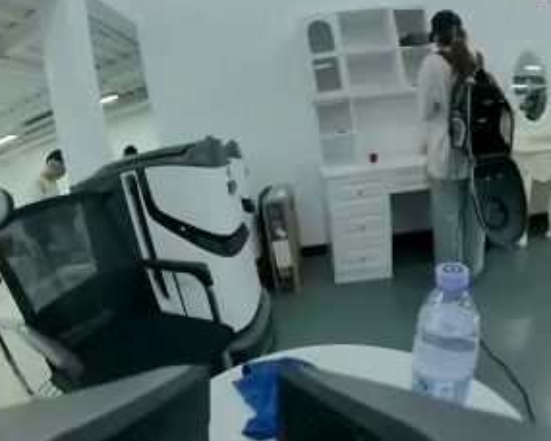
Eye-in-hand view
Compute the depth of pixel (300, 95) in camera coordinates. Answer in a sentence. Relative to the camera, pixel (300, 95) sits at a depth of 2.17 m.
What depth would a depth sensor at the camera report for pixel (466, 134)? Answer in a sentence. The distance from the camera to pixel (466, 134) is 1.35 m.
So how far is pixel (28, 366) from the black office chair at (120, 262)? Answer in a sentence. A straight line from pixel (28, 366) to the black office chair at (120, 262) would be 1.55 m long.
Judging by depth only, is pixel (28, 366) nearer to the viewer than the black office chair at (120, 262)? No
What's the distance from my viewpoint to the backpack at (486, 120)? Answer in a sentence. The backpack at (486, 120) appears at a camera distance of 1.33 m.
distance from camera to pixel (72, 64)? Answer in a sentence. Along the camera's viewing axis, pixel (72, 64) is 1.35 m out.
